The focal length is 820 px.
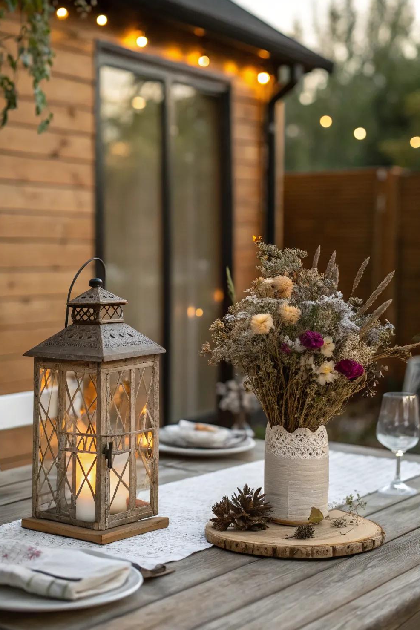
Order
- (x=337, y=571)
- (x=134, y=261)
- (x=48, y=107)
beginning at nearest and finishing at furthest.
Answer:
(x=337, y=571)
(x=48, y=107)
(x=134, y=261)

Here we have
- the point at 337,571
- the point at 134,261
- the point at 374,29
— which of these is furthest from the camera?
the point at 374,29

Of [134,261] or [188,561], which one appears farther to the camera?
[134,261]

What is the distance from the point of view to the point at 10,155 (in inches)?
136

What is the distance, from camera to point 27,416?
95.0 inches

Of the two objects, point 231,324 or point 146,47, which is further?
point 146,47

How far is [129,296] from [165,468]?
2.27 meters

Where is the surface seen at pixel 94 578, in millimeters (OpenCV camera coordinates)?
(-167, 380, 1185)

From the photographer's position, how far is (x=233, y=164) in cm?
481

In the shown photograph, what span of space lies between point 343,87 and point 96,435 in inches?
541

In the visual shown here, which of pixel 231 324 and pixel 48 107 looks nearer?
pixel 231 324

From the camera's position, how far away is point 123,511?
4.92 ft

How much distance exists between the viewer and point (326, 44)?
1455 cm

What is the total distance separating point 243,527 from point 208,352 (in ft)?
1.08

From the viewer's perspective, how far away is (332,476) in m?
1.99

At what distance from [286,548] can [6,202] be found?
2.43 m

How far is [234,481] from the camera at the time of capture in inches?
76.2

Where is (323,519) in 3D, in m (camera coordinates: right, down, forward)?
(0.22, 0.39, 1.56)

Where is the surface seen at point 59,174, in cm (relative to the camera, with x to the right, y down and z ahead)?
(-68, -63, 369)

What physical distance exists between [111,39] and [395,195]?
3.34 m

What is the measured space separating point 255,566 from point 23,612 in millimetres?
399

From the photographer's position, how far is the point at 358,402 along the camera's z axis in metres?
6.68

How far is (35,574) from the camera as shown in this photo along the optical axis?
1.18m
